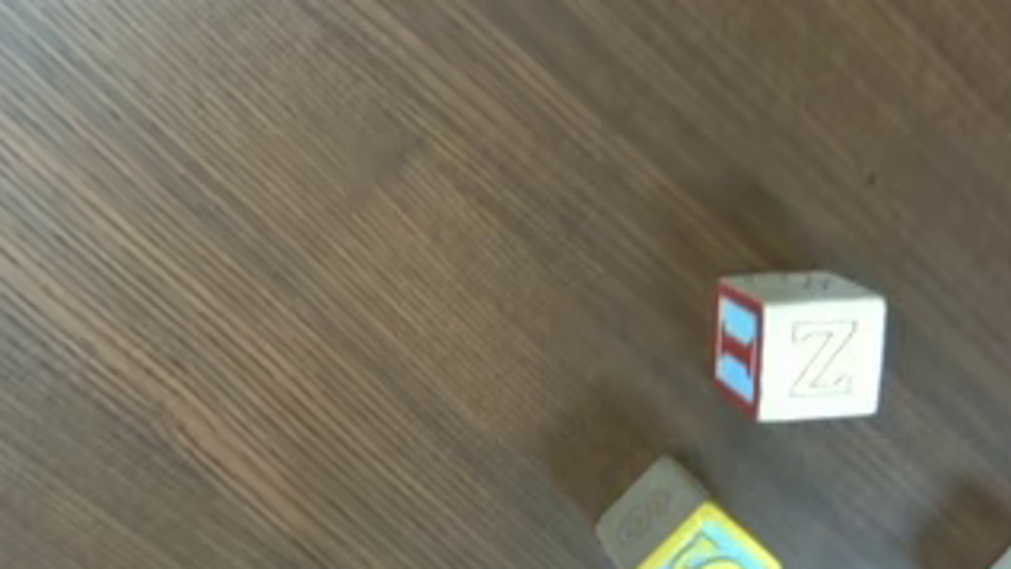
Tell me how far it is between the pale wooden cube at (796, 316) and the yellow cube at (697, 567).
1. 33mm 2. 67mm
2
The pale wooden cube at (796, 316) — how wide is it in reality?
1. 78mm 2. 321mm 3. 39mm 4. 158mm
3
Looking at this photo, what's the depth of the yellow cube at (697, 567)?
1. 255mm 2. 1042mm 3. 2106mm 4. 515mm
1
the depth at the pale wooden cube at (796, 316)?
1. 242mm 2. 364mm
1
